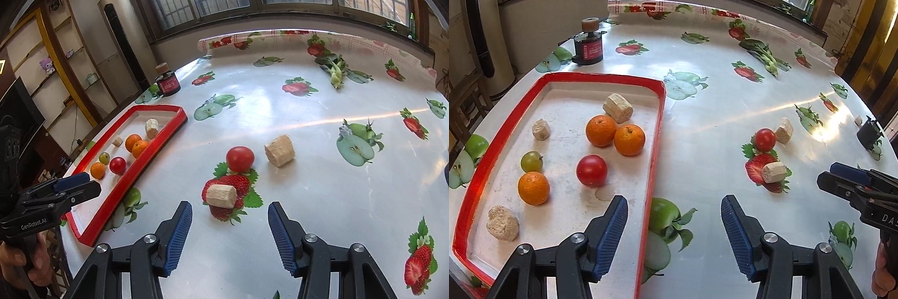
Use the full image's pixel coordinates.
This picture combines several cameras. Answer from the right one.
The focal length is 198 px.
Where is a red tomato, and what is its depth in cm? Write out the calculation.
Position in the image: (591, 170)
Opposite edges: (591, 154), (591, 188)
Size in pixels = 188 − 154 = 34 px
True size ≈ 3.3 cm
Depth = focal length × true size ÷ size in pixels = 198 × 3.3 ÷ 34 = 19.2 cm
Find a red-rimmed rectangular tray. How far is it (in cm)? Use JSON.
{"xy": [657, 142], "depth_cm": 20.7}
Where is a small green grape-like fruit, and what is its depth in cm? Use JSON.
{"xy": [531, 161], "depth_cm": 17.5}
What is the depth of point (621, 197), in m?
0.112
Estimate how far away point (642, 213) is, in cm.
18.4
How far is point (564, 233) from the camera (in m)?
0.156
